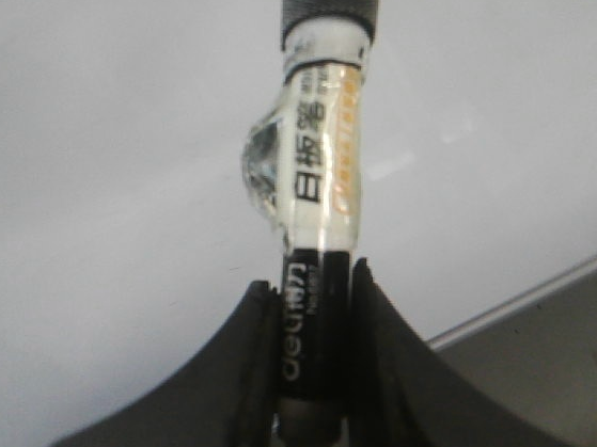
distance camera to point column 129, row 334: 0.36 m
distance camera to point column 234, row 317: 0.11 m
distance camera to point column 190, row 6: 0.26 m
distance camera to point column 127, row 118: 0.28 m
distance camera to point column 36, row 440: 0.40 m
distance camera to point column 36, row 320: 0.34 m
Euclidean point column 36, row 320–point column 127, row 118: 0.15 m
